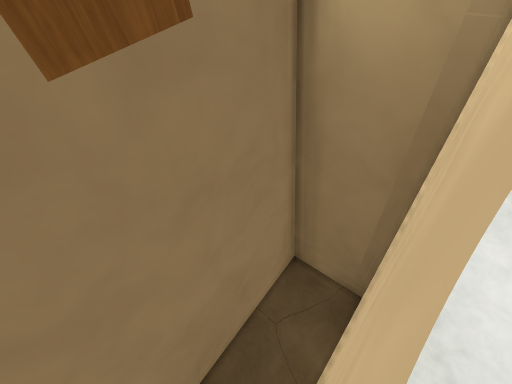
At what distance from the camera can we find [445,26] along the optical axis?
0.89m

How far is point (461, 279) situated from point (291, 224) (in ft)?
5.51

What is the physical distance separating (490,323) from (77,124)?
122.20 inches

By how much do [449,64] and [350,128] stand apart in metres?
0.49

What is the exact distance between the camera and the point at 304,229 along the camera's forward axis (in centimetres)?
232.2

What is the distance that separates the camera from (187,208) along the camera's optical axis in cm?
113.2

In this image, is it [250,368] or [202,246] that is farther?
[250,368]

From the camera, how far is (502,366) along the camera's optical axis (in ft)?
6.67

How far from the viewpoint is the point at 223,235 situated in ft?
4.81

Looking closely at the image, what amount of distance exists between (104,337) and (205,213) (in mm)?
626

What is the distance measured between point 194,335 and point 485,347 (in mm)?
2255

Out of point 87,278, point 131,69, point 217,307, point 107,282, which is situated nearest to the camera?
point 131,69

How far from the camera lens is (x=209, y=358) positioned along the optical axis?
2092 mm

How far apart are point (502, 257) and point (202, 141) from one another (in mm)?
3091

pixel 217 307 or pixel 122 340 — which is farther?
pixel 217 307

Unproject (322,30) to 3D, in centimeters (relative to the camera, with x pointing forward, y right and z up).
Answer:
(114.4, 28.2, 68.6)

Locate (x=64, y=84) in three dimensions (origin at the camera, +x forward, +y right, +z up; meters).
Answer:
(0.611, -0.434, 0.244)

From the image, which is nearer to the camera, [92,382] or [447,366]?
[92,382]

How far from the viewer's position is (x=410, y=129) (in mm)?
1180

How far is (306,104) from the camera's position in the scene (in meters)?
1.45

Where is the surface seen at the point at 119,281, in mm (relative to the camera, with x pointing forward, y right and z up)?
(1000, -506, -332)

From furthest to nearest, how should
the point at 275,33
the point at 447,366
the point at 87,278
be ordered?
the point at 447,366 → the point at 275,33 → the point at 87,278

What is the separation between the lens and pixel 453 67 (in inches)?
37.13
